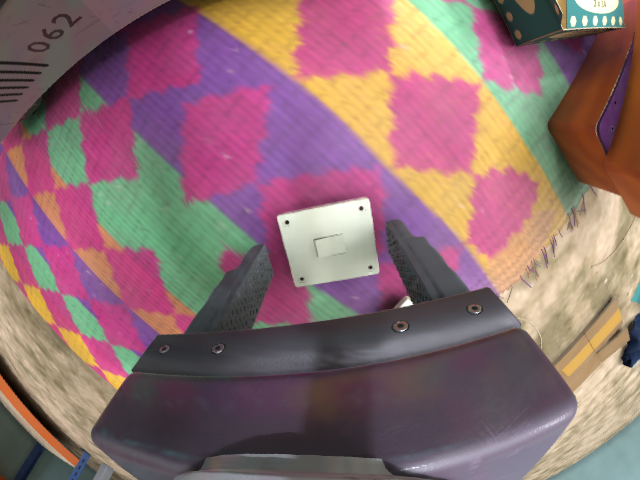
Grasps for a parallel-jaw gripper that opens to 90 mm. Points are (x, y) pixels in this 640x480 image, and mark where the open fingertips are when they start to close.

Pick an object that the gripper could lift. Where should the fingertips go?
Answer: [[276, 245], [385, 225]]

